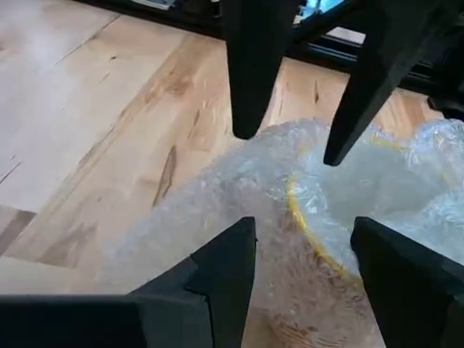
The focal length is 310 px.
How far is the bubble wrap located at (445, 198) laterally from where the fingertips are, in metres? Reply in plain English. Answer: The side offset from the fingertips to the bubble wrap located at (445, 198) works out to 0.062 m to the right.
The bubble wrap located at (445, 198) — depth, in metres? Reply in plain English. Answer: Relative to the camera, the bubble wrap located at (445, 198) sits at a depth of 0.136 m.
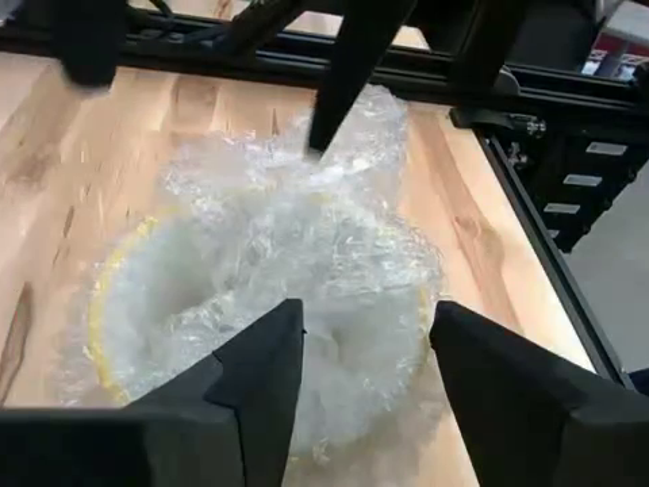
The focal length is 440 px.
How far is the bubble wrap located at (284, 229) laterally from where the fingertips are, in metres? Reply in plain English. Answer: The side offset from the fingertips to the bubble wrap works out to 0.025 m to the left.
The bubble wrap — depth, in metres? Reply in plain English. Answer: Relative to the camera, the bubble wrap sits at a depth of 0.126 m.
